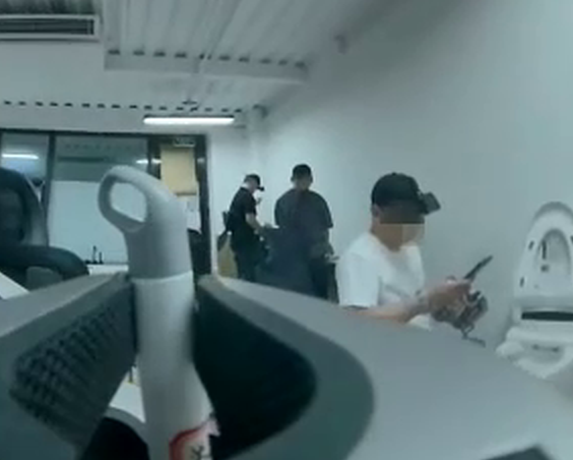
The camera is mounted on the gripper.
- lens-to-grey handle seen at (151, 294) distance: 0.10 meters.
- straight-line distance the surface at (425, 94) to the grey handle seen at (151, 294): 2.61 meters.
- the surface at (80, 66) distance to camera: 2.02 meters.
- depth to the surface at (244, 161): 4.60 meters.
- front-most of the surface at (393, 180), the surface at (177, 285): The surface at (177, 285).
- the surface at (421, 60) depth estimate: 2.19 meters.
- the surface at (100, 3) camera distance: 1.61 meters.
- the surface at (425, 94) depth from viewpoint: 2.25 meters.
